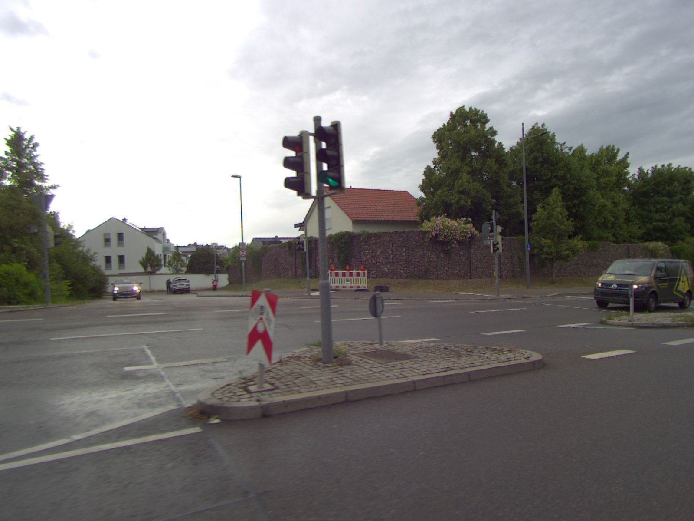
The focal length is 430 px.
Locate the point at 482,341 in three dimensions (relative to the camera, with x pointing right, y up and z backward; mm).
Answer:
(2685, -1552, -8607)

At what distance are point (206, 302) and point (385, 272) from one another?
13.3 m

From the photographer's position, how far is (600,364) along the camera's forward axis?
677cm

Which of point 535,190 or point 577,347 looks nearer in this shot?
point 577,347

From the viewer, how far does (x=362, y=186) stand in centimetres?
4633

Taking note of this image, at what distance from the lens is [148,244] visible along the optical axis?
190 feet

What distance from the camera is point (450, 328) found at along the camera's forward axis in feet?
34.3

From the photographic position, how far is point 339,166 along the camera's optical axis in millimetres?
5413

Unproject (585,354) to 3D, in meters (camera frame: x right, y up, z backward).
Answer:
(4.03, -1.54, -7.41)

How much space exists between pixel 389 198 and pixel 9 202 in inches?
1272

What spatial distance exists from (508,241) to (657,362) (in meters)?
25.0

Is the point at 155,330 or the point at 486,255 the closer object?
the point at 155,330

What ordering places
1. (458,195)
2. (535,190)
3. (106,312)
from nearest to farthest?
(106,312), (458,195), (535,190)

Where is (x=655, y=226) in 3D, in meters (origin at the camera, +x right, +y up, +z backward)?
(33.61, 3.56, -48.22)

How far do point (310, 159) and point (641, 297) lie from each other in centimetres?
1627

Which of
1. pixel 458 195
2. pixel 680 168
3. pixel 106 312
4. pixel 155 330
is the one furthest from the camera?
pixel 680 168

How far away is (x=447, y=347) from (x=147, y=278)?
169ft

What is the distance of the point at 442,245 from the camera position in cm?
2717

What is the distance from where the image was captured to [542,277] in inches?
1248

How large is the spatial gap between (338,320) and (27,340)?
685cm

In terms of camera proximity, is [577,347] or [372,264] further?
[372,264]

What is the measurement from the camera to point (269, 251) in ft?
121

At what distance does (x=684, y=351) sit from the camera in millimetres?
7966
